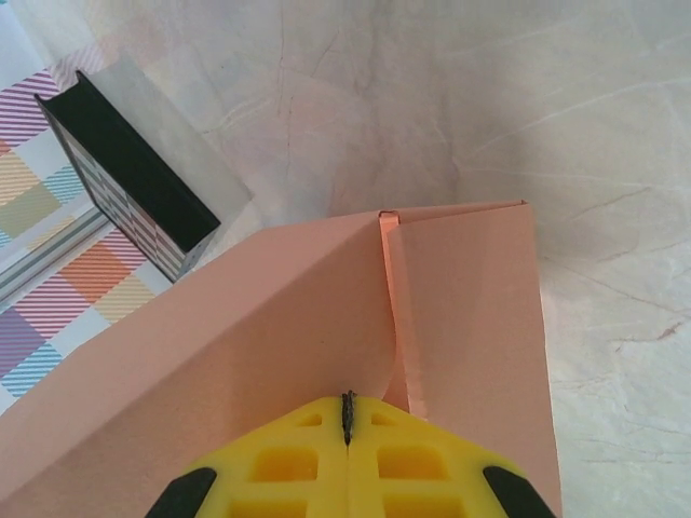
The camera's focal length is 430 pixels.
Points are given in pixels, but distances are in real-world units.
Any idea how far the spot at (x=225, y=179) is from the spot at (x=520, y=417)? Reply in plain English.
The spot at (x=520, y=417) lies at a distance from the spot at (x=225, y=179) of about 0.251 metres.

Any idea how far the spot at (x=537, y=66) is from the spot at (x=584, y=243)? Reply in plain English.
The spot at (x=584, y=243) lies at a distance from the spot at (x=537, y=66) of about 0.056 metres.

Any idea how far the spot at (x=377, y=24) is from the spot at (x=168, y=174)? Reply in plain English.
The spot at (x=168, y=174) lies at a distance from the spot at (x=377, y=24) of about 0.308 metres.

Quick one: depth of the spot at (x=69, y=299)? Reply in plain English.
Looking through the camera, the spot at (x=69, y=299) is about 0.742 metres away.

